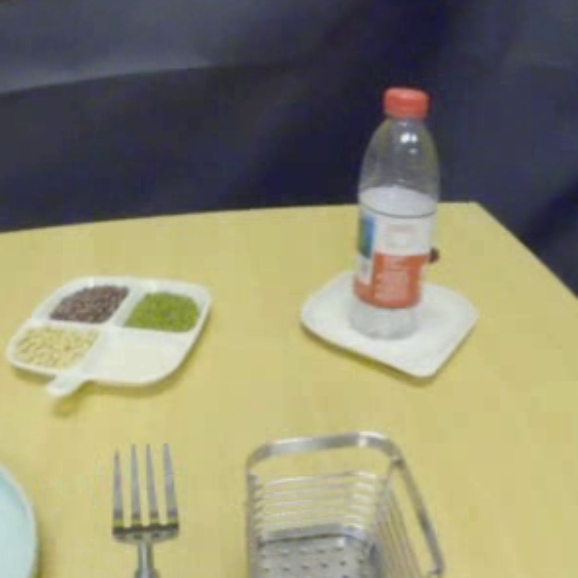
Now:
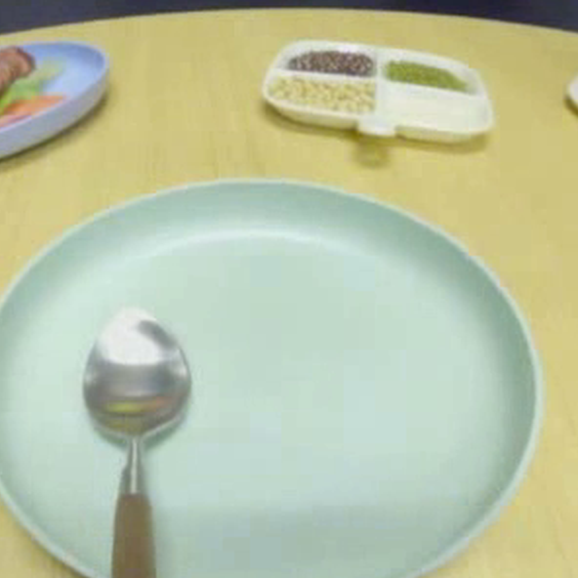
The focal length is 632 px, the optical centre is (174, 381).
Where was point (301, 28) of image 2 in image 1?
[104, 251]
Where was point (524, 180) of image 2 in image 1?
[193, 414]
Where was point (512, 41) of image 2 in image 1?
[305, 237]
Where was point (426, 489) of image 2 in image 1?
out of view
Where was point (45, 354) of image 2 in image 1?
out of view
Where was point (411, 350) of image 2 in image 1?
out of view
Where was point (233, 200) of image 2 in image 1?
out of view
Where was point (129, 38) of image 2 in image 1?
out of view
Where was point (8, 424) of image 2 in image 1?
out of view
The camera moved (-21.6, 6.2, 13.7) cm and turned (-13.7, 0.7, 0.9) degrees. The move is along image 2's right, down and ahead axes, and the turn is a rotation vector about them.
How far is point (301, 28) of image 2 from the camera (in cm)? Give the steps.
Match in image 1: (104, 251)
Lens distortion: too large to triangulate
Estimated depth: about 53.3 cm
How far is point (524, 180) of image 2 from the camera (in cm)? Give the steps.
Match in image 1: (193, 414)
Lens distortion: too large to triangulate
Estimated depth: about 33.8 cm
